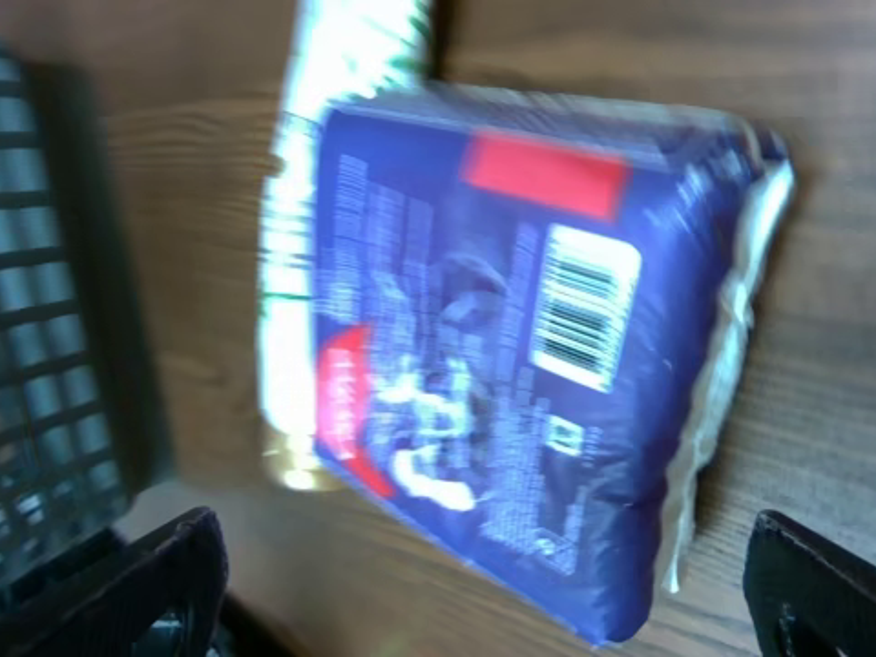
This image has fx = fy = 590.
Q: Tell me how far into the scene the blue packet sits, measured from the camera. Answer in millimeters. Return JSON.
A: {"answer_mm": 125}
Q: Before grasping the blue packet, should you move the gripper right? Return JSON.
A: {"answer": true}
Q: State the up/down offset of the blue packet from the gripper's pointing line in the end effector's frame. Answer in millimeters. Return JSON. Count up as positive.
A: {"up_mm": 39}
